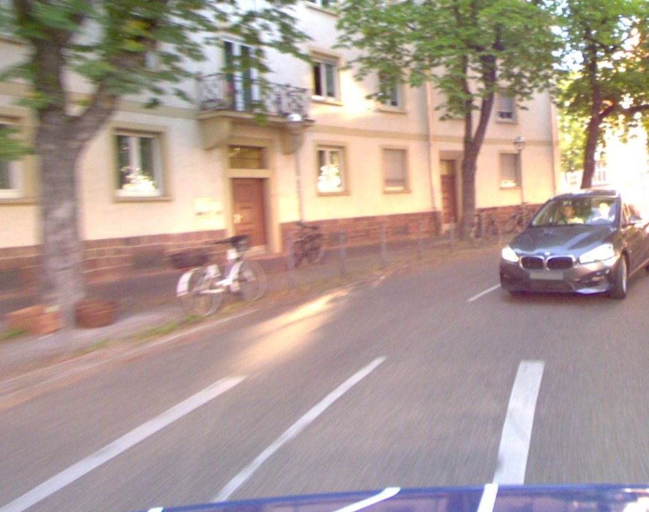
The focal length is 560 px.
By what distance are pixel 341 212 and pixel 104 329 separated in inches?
438

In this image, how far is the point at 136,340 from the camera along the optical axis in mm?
8430

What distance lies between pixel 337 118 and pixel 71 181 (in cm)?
1100

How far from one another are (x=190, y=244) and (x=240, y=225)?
70.9 inches

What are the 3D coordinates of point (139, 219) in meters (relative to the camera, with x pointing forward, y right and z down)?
(14.39, -3.86, -0.90)

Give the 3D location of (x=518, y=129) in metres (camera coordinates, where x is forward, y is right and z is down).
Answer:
(24.29, 8.91, -5.80)

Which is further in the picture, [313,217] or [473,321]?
[313,217]

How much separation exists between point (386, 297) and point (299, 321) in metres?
1.79

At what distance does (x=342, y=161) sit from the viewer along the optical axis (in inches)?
762

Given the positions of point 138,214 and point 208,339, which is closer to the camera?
point 208,339

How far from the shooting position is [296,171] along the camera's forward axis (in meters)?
17.8

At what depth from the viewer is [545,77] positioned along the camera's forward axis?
20.1 metres

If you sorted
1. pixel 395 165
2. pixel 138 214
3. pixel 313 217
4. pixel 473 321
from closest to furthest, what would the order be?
pixel 473 321 → pixel 138 214 → pixel 313 217 → pixel 395 165

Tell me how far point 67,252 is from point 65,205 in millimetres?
649

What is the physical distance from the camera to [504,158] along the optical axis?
2422 cm

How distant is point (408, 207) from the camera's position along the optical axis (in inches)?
830

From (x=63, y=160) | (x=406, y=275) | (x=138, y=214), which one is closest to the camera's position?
(x=63, y=160)

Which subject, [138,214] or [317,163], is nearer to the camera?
[138,214]

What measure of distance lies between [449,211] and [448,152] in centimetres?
259

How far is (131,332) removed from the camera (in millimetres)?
9039

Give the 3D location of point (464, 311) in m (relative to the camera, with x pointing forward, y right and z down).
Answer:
(8.18, 2.09, 0.84)

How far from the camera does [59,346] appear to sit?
8604 millimetres

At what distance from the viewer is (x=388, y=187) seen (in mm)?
20705
